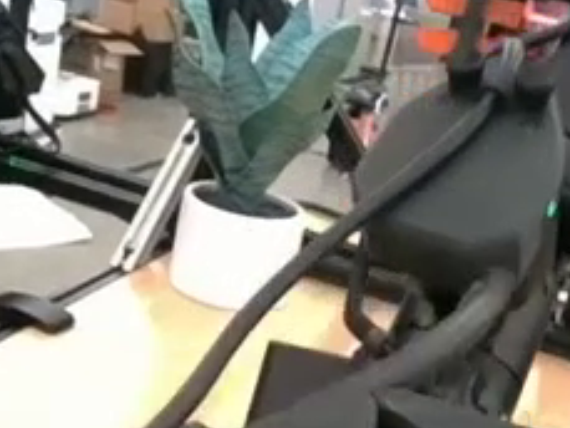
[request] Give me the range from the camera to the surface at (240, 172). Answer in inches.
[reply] 24.1 inches
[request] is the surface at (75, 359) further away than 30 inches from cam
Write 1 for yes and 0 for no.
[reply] 0
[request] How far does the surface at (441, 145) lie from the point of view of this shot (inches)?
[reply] 10.2 inches
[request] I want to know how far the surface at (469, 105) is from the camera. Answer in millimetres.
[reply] 268 millimetres
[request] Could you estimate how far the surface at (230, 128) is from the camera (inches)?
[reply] 23.3 inches
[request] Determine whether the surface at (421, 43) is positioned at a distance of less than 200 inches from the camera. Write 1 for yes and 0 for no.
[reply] 1
